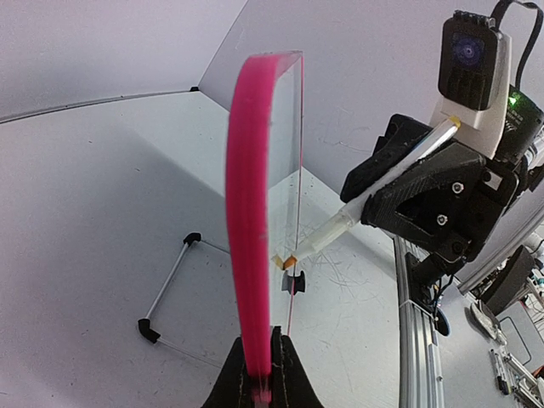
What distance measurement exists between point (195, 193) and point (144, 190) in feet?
0.288

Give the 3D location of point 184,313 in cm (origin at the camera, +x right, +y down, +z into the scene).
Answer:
(-8.5, 12.2, 28.4)

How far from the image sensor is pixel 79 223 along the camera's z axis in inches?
11.22

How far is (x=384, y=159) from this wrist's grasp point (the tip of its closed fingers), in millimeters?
102

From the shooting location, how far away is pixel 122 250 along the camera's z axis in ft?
0.974

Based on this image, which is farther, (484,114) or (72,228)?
(72,228)

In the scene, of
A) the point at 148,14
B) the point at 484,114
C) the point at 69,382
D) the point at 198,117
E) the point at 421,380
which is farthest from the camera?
the point at 198,117

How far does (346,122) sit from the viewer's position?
74.0 centimetres

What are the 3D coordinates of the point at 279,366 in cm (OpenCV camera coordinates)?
(0.4, 4.6, 7.0)

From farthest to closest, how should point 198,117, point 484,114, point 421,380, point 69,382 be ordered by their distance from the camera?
point 198,117, point 421,380, point 69,382, point 484,114

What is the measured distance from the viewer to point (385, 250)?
68.8 centimetres

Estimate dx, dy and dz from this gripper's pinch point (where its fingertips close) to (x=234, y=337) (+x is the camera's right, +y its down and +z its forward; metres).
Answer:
(-0.034, 0.101, 0.200)

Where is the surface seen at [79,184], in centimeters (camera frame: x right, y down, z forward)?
(-24.2, -1.9, 32.5)

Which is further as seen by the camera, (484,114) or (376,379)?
(376,379)

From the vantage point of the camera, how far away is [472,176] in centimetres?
12.9

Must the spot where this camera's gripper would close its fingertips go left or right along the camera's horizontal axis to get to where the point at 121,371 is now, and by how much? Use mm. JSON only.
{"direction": "left", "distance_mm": 125}

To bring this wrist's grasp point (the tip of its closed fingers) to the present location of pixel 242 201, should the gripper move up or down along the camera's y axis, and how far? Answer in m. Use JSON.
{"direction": "up", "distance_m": 0.051}

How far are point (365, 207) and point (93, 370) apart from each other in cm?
24.5

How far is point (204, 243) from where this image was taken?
0.379 m

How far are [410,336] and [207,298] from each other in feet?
1.242

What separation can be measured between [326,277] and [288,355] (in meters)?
0.413

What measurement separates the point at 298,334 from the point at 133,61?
0.593 m

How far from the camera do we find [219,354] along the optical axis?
0.267 m

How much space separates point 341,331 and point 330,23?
0.718 meters

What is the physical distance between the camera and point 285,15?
692mm

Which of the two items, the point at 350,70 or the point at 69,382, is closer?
the point at 69,382

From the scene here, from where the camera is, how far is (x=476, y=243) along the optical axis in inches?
5.79
